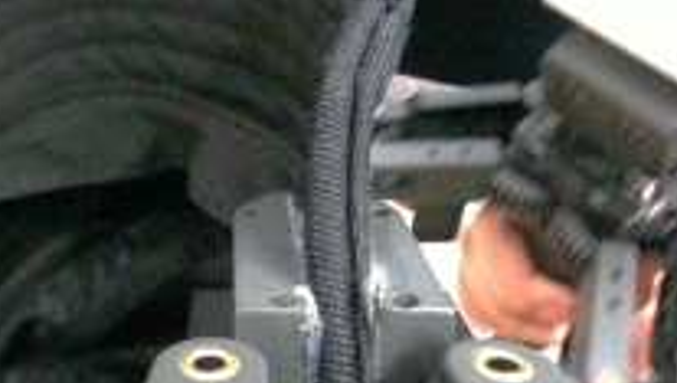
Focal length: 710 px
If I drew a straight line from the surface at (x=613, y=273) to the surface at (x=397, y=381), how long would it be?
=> It comes to 139 mm.
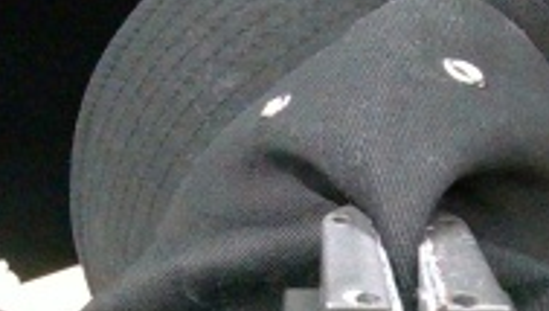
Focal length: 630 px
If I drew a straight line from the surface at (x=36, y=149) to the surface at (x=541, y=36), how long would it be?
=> It comes to 1228 mm.
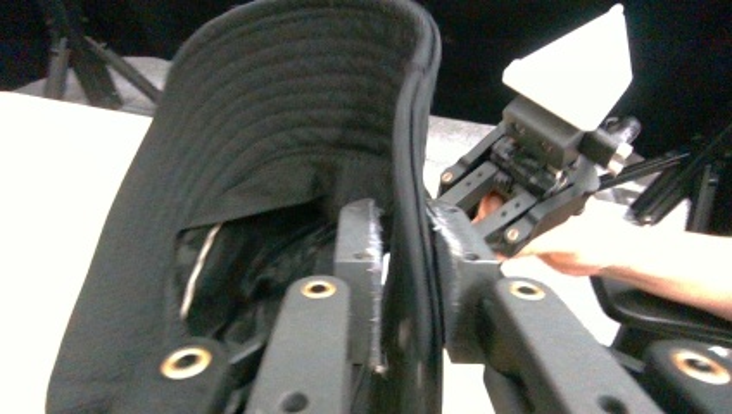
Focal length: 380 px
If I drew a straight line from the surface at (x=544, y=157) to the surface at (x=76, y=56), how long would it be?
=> It comes to 1580 mm.
